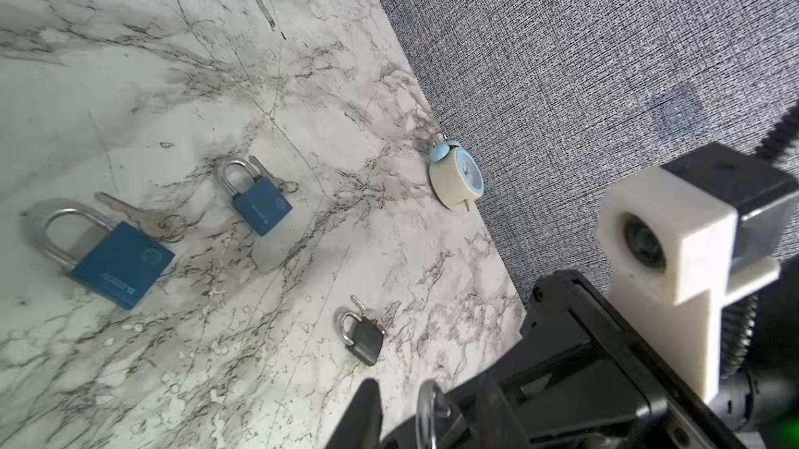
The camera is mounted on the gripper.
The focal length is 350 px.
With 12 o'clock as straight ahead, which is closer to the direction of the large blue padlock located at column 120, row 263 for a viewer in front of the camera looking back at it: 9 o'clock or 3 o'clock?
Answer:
3 o'clock
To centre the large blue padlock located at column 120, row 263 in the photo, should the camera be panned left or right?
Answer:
left
